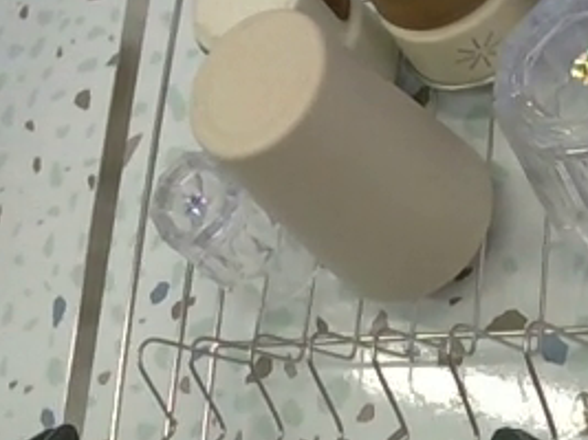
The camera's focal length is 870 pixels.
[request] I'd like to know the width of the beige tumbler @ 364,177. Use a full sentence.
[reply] The width of the beige tumbler @ 364,177 is 2.7 in.
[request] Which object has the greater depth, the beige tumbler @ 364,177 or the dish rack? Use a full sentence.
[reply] For the beige tumbler @ 364,177 versus the dish rack, the deeper object is the dish rack.
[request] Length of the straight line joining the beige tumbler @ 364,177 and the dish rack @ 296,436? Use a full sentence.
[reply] From the beige tumbler @ 364,177 to the dish rack @ 296,436 it is 6.7 in.
